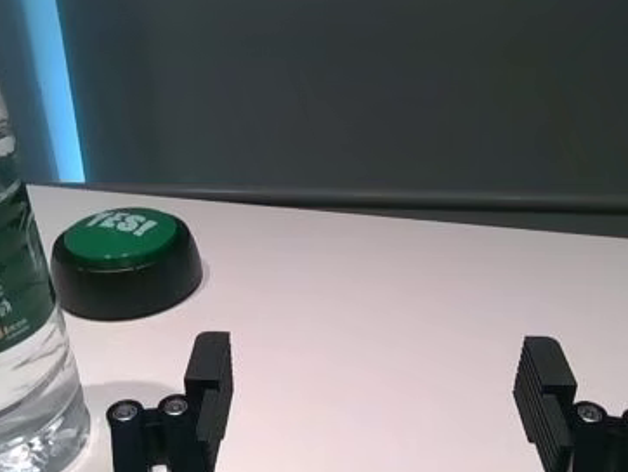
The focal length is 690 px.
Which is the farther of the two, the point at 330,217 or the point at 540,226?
the point at 540,226

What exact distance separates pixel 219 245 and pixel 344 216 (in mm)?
95

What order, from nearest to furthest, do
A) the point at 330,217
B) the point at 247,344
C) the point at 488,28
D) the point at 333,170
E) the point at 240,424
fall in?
the point at 240,424, the point at 247,344, the point at 330,217, the point at 488,28, the point at 333,170

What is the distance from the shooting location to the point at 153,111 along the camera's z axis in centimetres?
88.6

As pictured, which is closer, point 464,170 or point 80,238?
point 80,238

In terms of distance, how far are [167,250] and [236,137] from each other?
50.3 centimetres

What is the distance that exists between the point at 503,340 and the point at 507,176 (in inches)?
19.45

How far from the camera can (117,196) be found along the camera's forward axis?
535 millimetres

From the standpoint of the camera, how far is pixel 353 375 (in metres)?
0.337

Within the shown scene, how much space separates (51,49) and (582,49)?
0.643 meters

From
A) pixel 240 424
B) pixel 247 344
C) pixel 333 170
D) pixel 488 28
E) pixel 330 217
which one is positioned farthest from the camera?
pixel 333 170

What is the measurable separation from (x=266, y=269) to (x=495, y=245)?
15.2cm

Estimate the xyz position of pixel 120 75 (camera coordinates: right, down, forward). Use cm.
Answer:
(-24.3, -20.1, 87.5)

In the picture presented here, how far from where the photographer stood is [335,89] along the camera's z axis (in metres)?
0.807

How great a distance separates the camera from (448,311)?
15.19 inches

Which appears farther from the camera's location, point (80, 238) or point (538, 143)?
point (538, 143)

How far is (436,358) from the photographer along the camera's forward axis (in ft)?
1.144

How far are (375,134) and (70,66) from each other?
0.403 m

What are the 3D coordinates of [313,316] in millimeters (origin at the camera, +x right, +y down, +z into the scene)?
(0, 46, 383)

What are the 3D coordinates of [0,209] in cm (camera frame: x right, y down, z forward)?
(-10.6, -0.9, 23.5)

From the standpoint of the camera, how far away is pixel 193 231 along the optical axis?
1.572ft

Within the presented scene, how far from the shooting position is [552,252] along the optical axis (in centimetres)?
44.2

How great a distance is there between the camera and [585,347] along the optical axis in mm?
353
